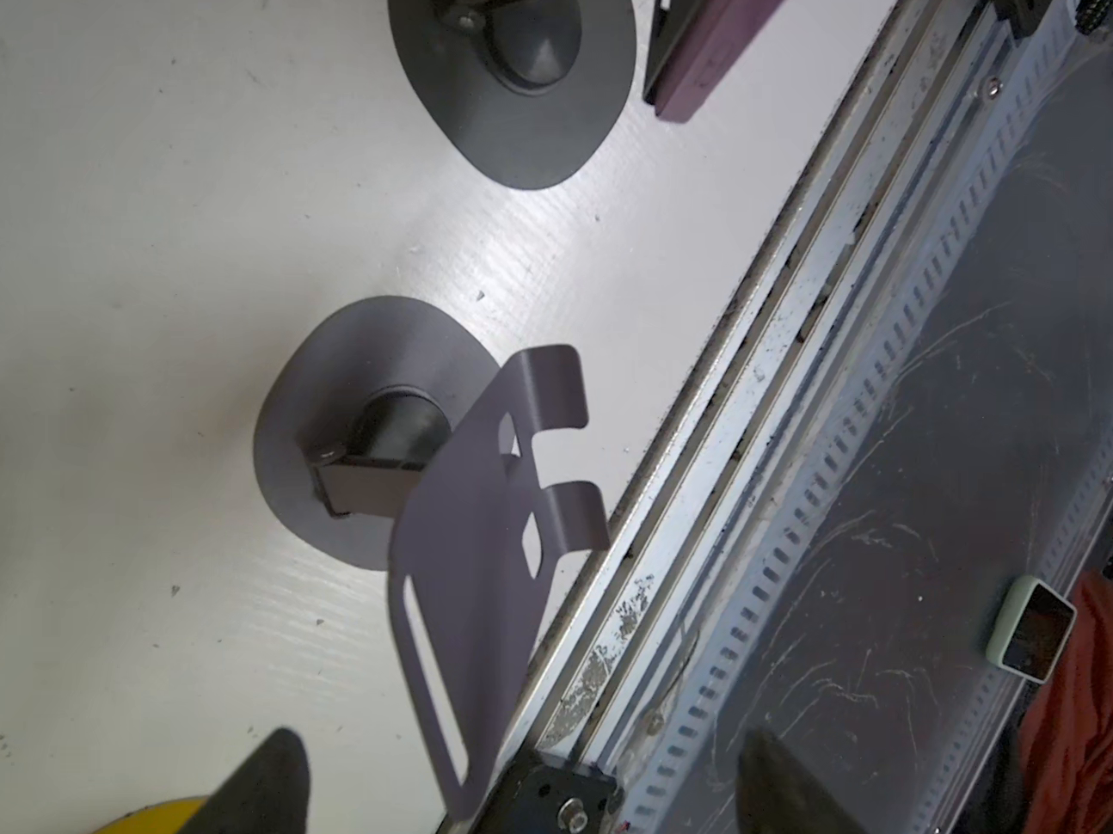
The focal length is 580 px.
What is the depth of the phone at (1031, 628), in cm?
48.0
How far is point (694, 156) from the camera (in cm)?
22.1
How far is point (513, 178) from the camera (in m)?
0.188
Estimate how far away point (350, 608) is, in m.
0.199
